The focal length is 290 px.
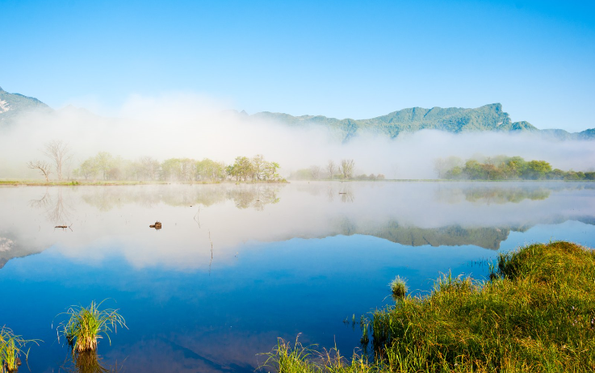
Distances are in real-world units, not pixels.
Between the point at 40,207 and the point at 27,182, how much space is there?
212 feet

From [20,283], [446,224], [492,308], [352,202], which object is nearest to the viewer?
[492,308]

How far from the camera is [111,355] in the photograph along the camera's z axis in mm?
6090

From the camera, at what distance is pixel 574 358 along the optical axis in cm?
424

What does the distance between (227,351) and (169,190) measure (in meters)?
62.9

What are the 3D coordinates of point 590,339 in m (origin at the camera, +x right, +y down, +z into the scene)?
(4.70, 2.45, 4.68)

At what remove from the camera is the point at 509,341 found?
4.86m

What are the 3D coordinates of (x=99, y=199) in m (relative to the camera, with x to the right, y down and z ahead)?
(-25.95, 1.75, 38.31)

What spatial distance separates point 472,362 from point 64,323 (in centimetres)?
918

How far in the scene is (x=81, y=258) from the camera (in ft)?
42.9

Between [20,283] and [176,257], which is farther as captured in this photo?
[176,257]

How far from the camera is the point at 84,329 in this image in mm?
6254

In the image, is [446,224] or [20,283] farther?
[446,224]

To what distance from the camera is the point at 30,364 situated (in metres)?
5.80

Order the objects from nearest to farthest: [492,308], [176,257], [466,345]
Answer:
1. [466,345]
2. [492,308]
3. [176,257]

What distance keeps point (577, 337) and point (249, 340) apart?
619cm

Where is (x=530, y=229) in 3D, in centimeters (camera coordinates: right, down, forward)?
(1630, 303, 2047)

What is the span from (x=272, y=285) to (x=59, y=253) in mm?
11001

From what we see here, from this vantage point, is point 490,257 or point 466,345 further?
point 490,257

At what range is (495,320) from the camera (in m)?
5.73

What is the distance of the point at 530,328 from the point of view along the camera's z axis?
5.39m

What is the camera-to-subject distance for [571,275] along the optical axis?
27.6ft

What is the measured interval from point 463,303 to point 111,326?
8557 mm
